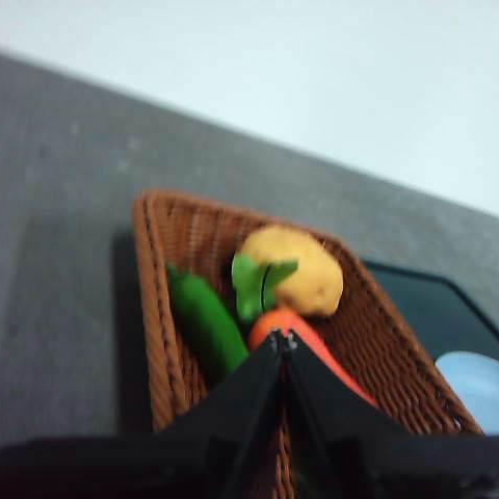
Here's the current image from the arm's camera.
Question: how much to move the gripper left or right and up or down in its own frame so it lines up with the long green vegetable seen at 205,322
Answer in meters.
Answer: Left: 0.047 m, down: 0.070 m

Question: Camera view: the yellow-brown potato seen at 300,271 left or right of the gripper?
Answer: Right

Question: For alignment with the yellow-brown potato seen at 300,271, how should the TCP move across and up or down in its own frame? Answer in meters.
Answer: Right: 0.013 m, down: 0.062 m

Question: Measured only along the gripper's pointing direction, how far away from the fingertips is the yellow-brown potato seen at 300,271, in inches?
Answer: 7.8 in

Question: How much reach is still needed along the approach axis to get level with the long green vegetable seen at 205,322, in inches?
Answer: 5.4 in

